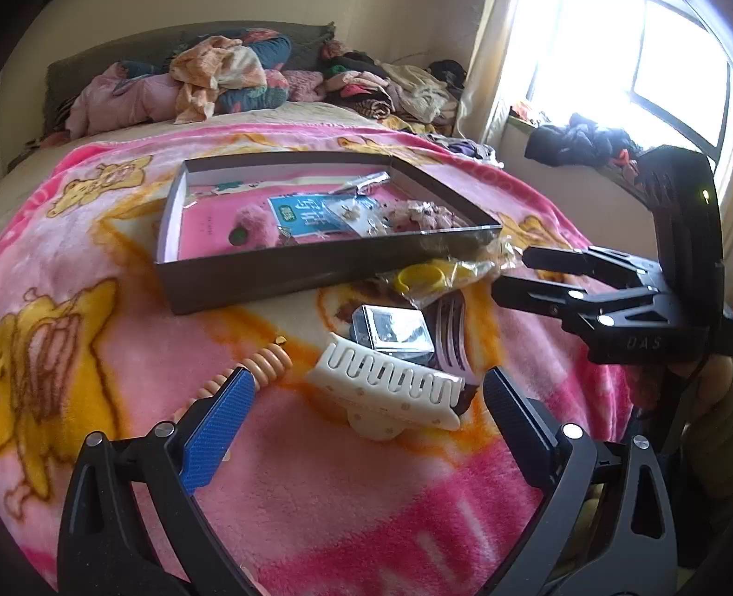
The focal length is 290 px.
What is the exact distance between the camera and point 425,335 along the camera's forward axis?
0.554 feet

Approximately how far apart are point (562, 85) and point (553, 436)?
102.98 inches

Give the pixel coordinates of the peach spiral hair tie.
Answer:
(270, 364)

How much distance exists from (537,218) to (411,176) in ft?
0.819

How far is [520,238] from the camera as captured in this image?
0.349m

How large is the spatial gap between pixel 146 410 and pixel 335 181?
0.337 meters

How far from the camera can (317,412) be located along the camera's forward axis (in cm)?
13.7

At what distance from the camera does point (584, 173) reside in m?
1.150

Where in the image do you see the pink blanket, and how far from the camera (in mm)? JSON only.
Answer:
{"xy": [349, 484], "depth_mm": 113}

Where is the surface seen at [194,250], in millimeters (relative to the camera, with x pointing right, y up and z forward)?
(-142, 39, 203)

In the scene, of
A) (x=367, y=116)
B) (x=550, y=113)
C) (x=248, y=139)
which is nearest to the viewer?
(x=248, y=139)

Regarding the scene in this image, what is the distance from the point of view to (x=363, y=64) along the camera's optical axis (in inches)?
53.90

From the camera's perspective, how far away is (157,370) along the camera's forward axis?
4.83 inches

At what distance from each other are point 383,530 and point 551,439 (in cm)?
8.6

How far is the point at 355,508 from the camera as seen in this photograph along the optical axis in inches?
4.08

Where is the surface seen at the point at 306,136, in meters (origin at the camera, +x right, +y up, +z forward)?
(-0.135, 0.360, 0.559)

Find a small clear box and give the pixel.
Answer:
(395, 329)

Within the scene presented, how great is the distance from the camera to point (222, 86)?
2.601ft

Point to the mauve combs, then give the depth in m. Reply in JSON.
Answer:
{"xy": [453, 334], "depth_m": 0.197}

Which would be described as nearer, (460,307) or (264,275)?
(264,275)

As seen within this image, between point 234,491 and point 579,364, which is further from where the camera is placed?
point 579,364
